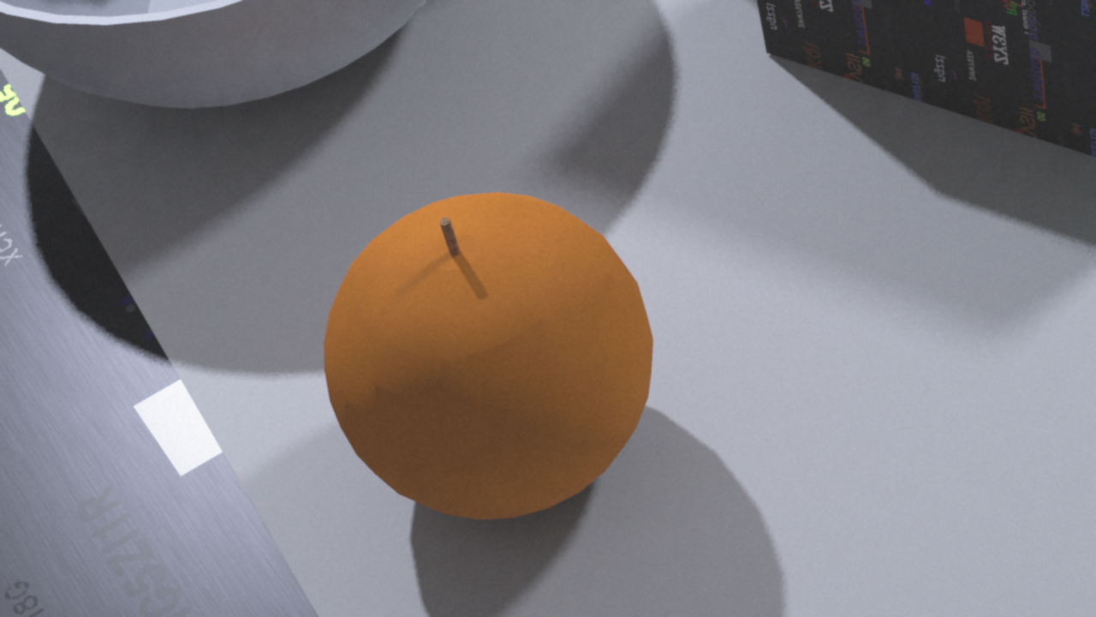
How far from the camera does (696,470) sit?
0.635 m

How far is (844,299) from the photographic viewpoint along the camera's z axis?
0.662m

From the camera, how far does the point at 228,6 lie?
677 millimetres

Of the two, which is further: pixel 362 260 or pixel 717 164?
pixel 717 164

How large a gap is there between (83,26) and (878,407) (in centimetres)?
22.7

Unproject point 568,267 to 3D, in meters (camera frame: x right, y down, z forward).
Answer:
(0.005, -0.009, 0.598)

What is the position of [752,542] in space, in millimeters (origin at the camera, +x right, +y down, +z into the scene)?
(48, 55, 617)

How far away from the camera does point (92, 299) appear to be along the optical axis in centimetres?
71.7

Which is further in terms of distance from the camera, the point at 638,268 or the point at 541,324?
the point at 638,268

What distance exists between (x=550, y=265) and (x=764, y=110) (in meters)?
0.137

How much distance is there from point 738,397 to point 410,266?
0.097 meters

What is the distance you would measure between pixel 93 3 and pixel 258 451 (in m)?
0.186

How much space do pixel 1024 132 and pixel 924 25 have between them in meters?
0.039

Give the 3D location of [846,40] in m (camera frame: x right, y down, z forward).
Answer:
(0.079, -0.071, 0.703)

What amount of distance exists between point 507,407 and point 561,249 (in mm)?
40

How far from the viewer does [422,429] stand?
0.592 m

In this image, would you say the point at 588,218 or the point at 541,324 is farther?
the point at 588,218

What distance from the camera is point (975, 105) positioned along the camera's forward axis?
2.265ft

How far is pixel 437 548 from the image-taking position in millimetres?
635

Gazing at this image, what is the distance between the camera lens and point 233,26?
26.89 inches

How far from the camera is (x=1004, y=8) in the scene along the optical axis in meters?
0.657
